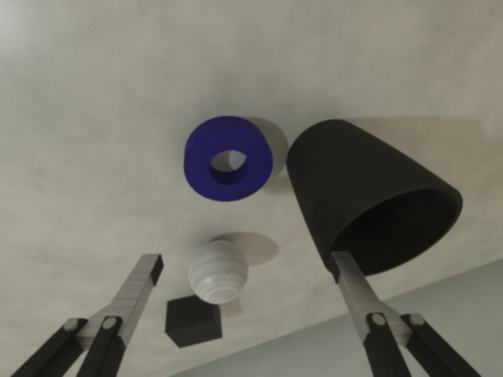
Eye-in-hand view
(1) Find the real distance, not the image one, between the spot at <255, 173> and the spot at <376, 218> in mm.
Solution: 106
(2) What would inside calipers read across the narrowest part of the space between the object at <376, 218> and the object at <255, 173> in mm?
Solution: 16
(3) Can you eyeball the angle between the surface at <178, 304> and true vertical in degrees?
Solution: 0
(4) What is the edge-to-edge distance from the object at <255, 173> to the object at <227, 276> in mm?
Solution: 55
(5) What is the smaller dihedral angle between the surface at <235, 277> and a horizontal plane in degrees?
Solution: 48
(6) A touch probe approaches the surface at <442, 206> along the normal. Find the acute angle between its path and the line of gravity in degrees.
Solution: 89
